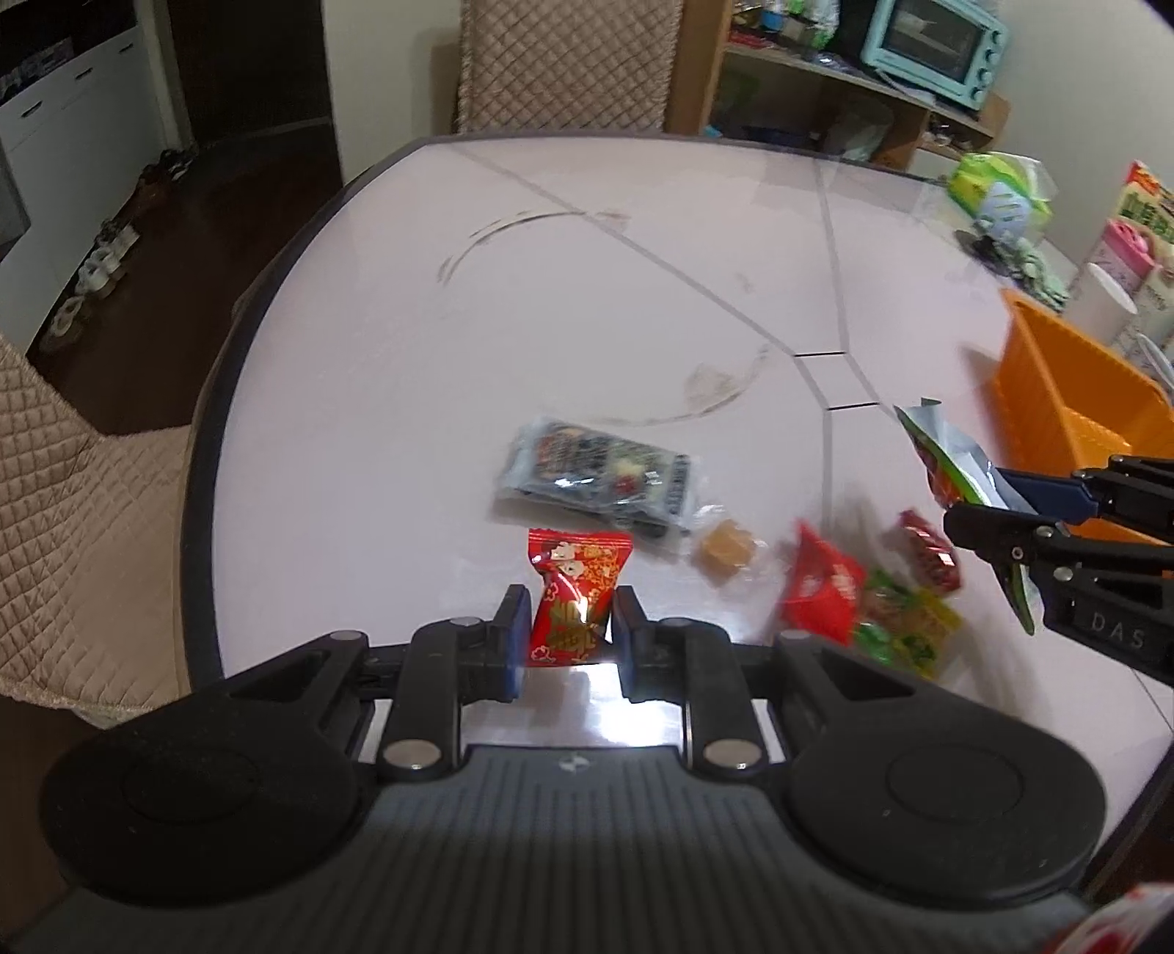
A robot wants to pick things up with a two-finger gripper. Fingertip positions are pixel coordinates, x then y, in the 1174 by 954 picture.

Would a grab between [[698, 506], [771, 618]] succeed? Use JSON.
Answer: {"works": false, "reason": "blocked"}

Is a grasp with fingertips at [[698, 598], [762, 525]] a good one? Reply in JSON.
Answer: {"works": true}

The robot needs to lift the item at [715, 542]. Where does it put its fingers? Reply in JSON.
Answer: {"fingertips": [[699, 608], [755, 509]]}

